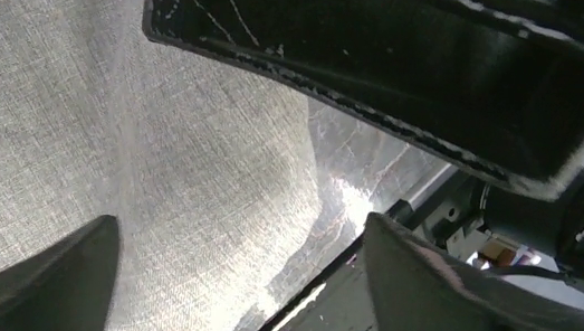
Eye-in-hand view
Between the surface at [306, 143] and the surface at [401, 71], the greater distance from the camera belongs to the surface at [306, 143].
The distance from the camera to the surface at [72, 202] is 18.9 cm.
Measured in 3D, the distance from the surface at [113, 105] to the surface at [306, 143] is 10.5 cm.
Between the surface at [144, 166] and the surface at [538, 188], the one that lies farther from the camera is the surface at [144, 166].
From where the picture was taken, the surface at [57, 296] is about 9.4 cm away.
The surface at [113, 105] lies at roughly 18.8 cm from the camera.
